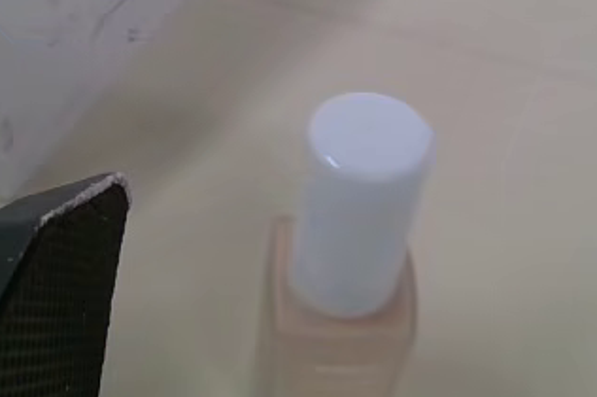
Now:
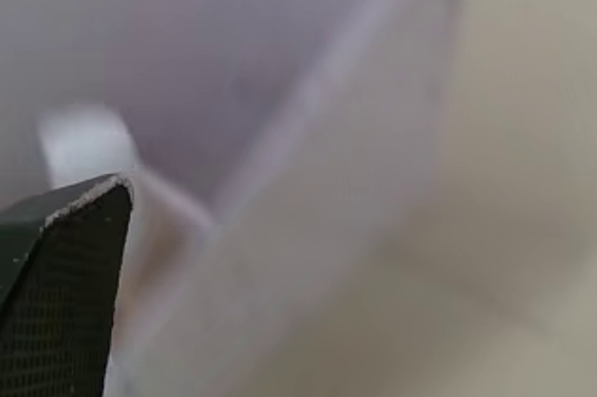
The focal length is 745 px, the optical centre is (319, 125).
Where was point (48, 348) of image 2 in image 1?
on the gripper
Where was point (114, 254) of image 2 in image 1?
on the gripper
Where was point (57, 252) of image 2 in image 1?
on the gripper
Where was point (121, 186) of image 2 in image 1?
on the gripper
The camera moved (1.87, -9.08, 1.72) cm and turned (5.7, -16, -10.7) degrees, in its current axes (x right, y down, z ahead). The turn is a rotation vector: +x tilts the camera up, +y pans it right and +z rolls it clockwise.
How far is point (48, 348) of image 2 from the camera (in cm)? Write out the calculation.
Match in image 1: it moves with the camera, so can't triangulate
Depth ≈ 7.1 cm
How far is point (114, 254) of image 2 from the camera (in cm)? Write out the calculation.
Match in image 1: it moves with the camera, so can't triangulate
Depth ≈ 9.4 cm
